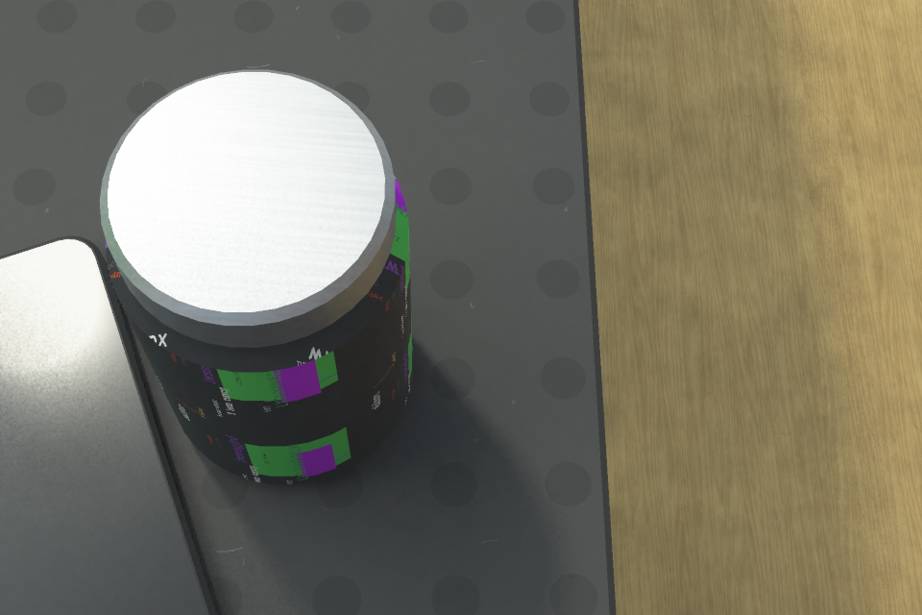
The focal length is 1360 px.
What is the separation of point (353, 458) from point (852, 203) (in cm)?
117.0

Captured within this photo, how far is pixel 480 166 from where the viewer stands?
0.403 m

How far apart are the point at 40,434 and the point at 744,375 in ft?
3.479

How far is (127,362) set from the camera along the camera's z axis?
365 millimetres

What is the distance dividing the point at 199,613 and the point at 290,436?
0.054 meters

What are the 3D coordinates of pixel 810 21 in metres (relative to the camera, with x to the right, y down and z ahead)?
(0.392, -0.321, 1.523)

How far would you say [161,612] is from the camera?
338 millimetres

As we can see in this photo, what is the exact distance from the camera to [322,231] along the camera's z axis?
0.275m

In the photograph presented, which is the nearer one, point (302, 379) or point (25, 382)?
point (302, 379)

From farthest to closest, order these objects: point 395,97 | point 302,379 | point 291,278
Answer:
point 395,97
point 302,379
point 291,278

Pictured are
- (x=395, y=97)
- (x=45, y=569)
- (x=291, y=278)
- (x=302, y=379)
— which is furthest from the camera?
(x=395, y=97)

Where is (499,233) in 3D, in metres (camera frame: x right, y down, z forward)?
(0.011, -0.021, 0.394)

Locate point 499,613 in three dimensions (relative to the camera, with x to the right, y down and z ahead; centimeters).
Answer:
(1.0, 7.8, 34.8)

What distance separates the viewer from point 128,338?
1.214 feet

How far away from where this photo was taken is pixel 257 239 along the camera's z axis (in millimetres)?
274

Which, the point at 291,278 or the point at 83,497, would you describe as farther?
the point at 83,497

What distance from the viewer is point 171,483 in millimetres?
352

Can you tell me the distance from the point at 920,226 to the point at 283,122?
1244 mm

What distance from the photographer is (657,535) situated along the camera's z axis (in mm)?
1272

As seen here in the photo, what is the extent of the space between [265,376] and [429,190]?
0.419ft

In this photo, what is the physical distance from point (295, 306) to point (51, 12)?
7.99 inches

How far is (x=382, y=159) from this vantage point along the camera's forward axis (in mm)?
283
